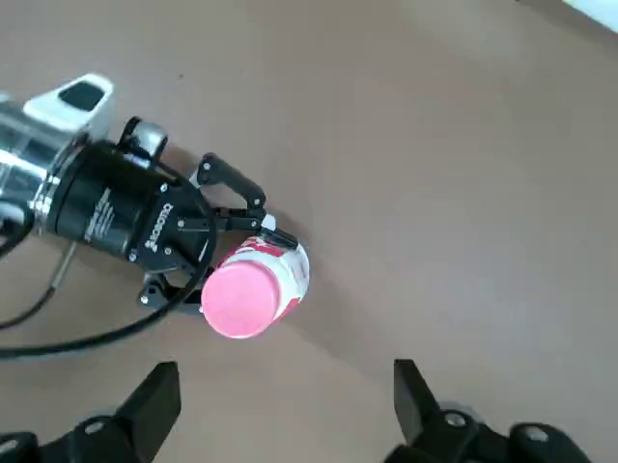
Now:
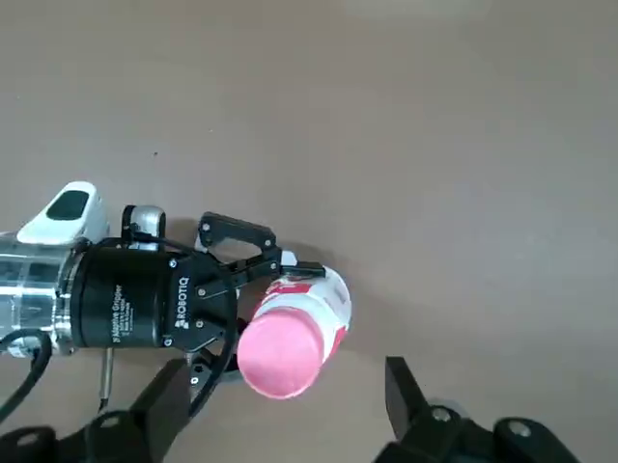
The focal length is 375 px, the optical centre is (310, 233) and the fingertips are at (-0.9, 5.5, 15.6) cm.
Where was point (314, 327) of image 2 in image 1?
[277, 288]
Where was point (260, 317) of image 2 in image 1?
[233, 263]
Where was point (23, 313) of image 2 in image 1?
[10, 181]
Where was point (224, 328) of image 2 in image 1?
[190, 263]
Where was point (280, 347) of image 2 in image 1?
[242, 294]
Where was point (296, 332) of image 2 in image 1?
[261, 286]
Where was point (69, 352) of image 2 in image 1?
[36, 232]
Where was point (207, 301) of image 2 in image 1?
[182, 233]
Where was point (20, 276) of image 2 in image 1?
[17, 146]
